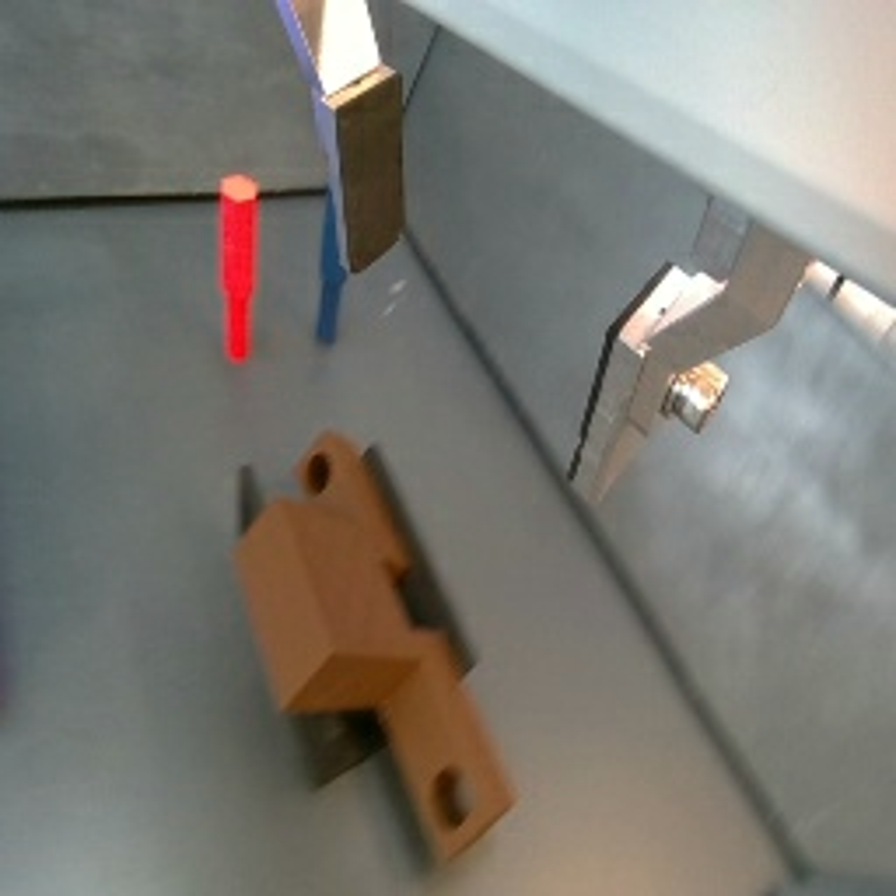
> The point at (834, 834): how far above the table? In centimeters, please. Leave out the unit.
2.1
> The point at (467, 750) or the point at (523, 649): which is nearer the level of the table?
point at (523, 649)
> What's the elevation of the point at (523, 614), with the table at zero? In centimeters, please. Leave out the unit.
0.0
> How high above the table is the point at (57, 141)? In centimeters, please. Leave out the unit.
3.2
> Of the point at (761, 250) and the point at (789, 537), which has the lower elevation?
point at (789, 537)
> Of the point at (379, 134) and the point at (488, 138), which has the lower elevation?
point at (488, 138)
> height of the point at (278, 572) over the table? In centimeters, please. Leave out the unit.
8.6
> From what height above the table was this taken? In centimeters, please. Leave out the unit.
28.3
